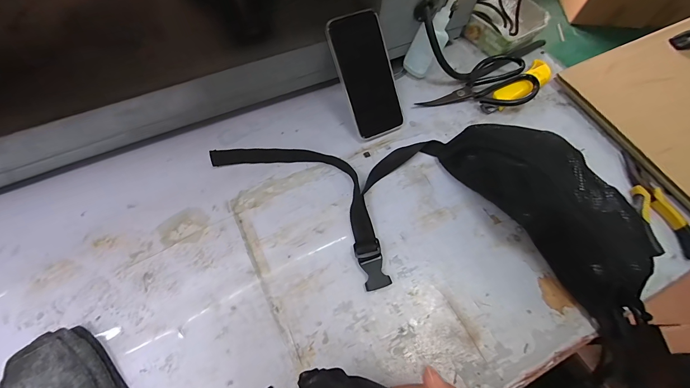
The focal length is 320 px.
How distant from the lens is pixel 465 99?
520mm

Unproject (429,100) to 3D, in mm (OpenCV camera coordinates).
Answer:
(135, -149, 515)

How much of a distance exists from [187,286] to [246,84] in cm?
27.5

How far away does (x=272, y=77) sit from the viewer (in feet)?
1.497

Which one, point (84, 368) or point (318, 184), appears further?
point (318, 184)

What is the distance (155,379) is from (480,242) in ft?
1.304

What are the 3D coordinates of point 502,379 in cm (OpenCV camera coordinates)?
(16.7, 19.6, 34.0)

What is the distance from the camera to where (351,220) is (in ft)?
1.340

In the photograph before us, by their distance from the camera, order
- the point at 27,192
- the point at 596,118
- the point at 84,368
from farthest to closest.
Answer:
the point at 596,118
the point at 27,192
the point at 84,368

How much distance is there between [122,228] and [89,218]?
0.148 ft

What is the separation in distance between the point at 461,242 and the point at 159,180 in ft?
1.324

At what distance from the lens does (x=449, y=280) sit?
1.261ft

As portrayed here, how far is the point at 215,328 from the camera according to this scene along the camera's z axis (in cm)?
35.2

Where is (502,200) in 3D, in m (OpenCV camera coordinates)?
(0.199, 0.009, 0.405)

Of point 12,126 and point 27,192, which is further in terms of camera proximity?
point 27,192

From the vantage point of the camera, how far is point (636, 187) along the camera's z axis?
450 mm

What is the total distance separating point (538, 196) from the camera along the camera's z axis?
36.7 cm

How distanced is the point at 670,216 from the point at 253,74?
60.3cm

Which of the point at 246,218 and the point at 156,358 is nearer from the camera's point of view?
the point at 156,358

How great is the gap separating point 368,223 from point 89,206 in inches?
13.95

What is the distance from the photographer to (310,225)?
411mm

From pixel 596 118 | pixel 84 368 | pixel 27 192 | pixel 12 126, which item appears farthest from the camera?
pixel 596 118

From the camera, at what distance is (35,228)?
1.284 ft
